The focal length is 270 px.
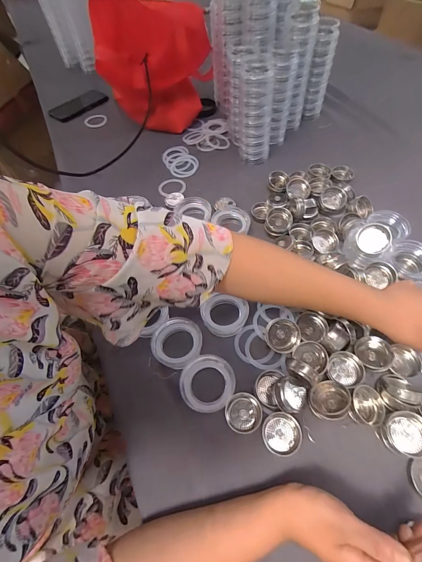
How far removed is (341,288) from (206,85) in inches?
29.47

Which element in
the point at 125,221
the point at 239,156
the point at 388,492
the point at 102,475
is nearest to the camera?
the point at 125,221

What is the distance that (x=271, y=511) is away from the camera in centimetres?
25.9

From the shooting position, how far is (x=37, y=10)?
1.453m

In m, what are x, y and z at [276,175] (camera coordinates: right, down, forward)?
(0.136, -0.218, 0.558)

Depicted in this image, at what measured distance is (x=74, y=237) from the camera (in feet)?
0.687

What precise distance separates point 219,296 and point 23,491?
29.2 cm

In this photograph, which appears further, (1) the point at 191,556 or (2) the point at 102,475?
(2) the point at 102,475

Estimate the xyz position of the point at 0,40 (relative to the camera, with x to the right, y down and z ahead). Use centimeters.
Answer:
(-106.7, -122.6, 142.3)

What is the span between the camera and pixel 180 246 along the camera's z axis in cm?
24.8

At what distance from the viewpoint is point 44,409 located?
0.286 meters

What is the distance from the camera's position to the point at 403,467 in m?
0.307

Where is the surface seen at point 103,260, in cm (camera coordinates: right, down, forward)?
(-8.6, -1.7, 22.4)

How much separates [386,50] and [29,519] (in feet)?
4.976

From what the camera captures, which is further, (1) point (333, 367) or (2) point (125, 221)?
(1) point (333, 367)

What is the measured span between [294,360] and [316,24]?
0.641 m

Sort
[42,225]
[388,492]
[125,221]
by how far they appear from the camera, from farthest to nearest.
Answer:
1. [388,492]
2. [125,221]
3. [42,225]

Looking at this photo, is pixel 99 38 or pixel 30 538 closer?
pixel 30 538

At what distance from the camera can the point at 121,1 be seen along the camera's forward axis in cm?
55.8

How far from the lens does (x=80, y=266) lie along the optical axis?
22.0 cm

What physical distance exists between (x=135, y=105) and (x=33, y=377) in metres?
0.648

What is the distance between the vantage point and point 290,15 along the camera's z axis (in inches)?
22.02

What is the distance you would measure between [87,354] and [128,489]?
23.0cm
